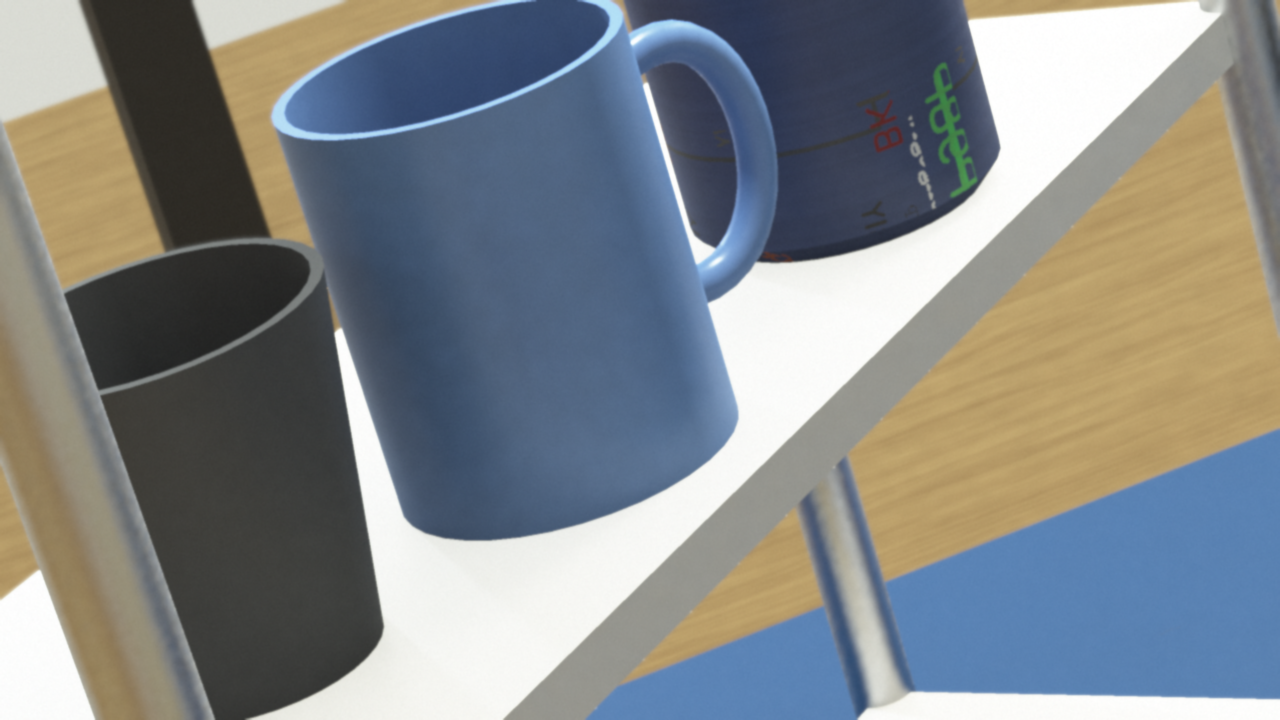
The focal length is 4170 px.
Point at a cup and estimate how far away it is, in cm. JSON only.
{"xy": [240, 461], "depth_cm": 88.0}
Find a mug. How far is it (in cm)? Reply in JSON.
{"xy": [525, 258], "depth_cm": 93.2}
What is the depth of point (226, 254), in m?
0.935
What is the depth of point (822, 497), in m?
1.314
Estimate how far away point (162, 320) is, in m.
0.943
